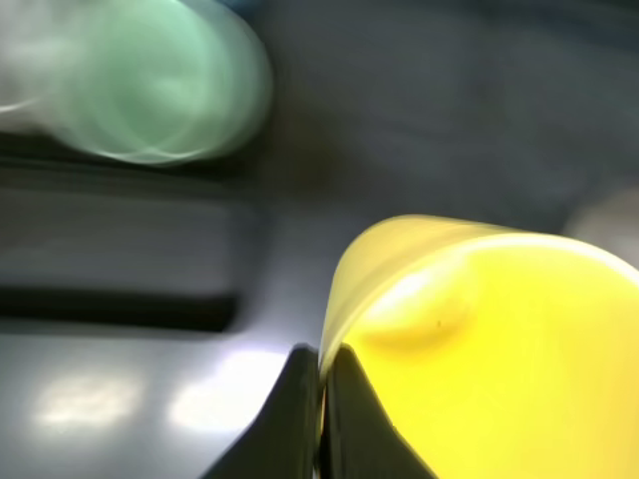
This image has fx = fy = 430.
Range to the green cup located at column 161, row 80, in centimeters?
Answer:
28.3 cm
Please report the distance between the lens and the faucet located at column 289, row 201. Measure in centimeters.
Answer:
not in view
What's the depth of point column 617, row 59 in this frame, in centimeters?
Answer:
37.8 cm
